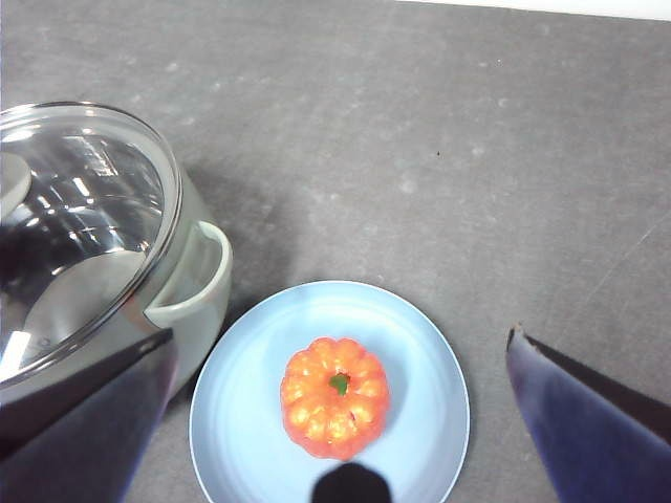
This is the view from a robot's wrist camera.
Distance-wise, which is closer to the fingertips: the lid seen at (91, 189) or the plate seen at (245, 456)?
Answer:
It's the plate.
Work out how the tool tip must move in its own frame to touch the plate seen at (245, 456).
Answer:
Go 70 mm to the left, 189 mm down and 149 mm forward.
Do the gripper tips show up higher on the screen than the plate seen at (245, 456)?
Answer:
Yes.
